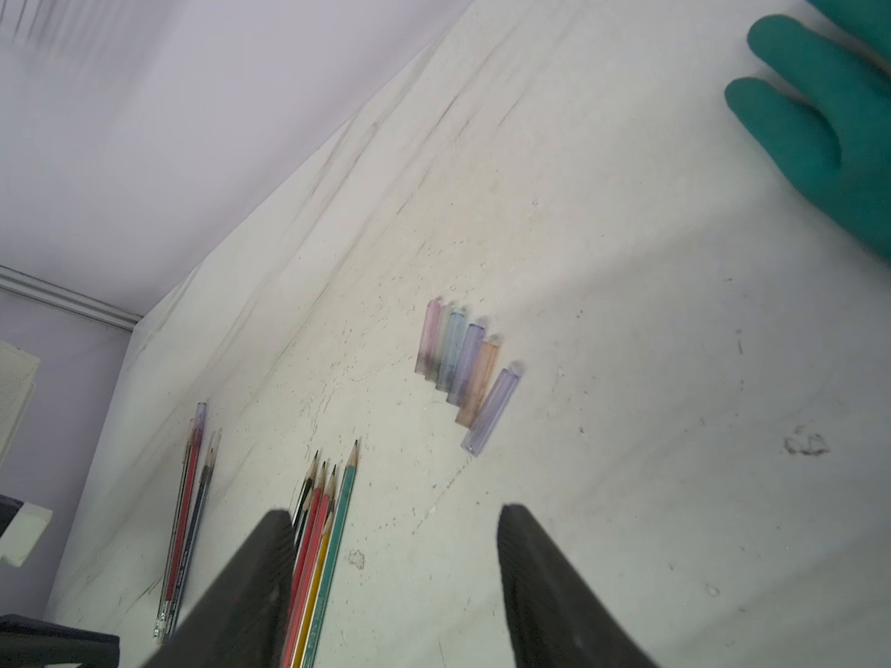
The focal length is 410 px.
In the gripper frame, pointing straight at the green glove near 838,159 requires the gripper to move up.
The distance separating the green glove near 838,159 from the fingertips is 20.0 cm.
